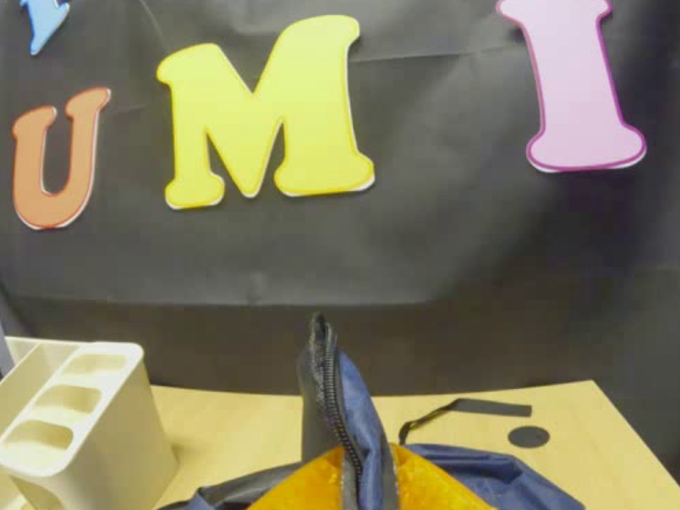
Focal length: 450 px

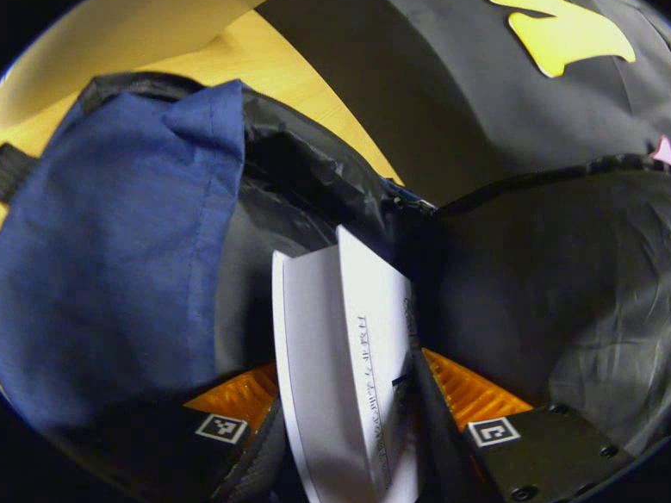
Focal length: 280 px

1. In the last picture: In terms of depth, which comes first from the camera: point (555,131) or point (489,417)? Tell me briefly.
Closer: point (489,417)
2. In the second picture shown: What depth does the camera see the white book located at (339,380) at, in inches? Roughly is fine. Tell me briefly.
About 3 in.
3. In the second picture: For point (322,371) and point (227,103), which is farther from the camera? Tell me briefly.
Point (227,103) lies farther out.
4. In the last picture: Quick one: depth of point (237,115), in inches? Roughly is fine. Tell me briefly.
That's 4 in.
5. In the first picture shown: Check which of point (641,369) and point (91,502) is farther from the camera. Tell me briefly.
Point (641,369) is more distant.
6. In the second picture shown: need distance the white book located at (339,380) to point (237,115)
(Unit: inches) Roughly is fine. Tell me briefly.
Straight line: 5 in.
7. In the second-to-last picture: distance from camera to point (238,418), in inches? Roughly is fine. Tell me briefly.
The camera is 26 in from point (238,418).
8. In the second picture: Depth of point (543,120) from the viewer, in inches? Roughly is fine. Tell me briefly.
About 12 in.
